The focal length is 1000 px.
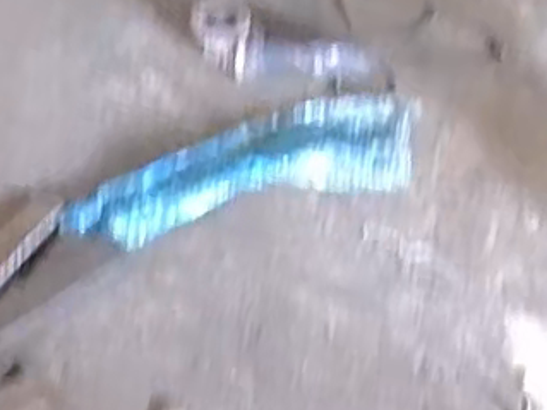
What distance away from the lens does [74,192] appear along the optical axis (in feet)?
4.481

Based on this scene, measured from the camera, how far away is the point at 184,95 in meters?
1.501

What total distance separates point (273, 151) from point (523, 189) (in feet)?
1.199

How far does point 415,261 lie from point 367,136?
219mm

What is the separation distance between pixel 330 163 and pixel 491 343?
1.113ft

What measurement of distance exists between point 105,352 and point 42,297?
4.25 inches

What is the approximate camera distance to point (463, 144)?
1476 mm

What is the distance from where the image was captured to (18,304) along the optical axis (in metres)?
1.226

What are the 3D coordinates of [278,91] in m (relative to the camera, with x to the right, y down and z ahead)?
(0.008, -0.174, 1.528)

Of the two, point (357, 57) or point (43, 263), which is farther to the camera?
point (357, 57)

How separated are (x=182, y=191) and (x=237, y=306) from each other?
18.7 centimetres

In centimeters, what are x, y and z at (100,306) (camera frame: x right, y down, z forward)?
(-21.7, 12.7, 125.3)

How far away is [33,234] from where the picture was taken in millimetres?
1297

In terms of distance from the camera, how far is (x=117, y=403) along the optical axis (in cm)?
117.2

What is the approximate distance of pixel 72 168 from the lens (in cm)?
142.0

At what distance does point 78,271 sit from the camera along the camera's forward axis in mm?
1273

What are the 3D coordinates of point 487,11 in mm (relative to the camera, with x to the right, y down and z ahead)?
(369, -334, 1716)

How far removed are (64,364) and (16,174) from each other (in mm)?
330

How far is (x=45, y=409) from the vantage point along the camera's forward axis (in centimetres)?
115.2

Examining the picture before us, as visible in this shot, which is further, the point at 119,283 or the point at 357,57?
the point at 357,57
